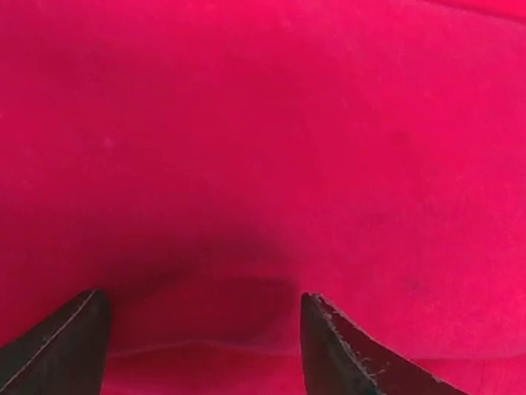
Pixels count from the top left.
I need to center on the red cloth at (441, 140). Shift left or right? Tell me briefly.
Hmm, right.
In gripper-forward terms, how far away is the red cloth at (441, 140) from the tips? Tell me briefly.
46 mm from the fingertips.
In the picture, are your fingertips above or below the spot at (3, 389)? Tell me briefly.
In the picture, the fingertips are above the spot at (3, 389).
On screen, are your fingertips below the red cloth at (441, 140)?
Yes.
